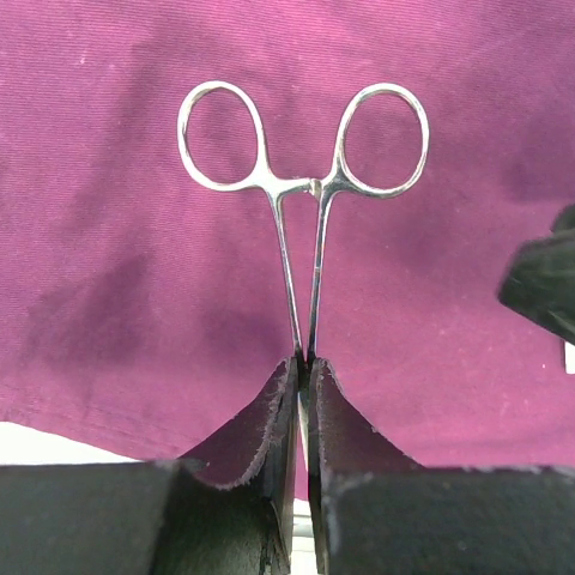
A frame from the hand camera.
The cloth @ 98,240 appears at a camera distance of 147 mm.
For the fingers to line up with the cloth @ 98,240, the hand should shift 66 mm to the left.
The along-axis distance from the fingertips to the thin metal clamp @ 306,185 works out to 41 mm.
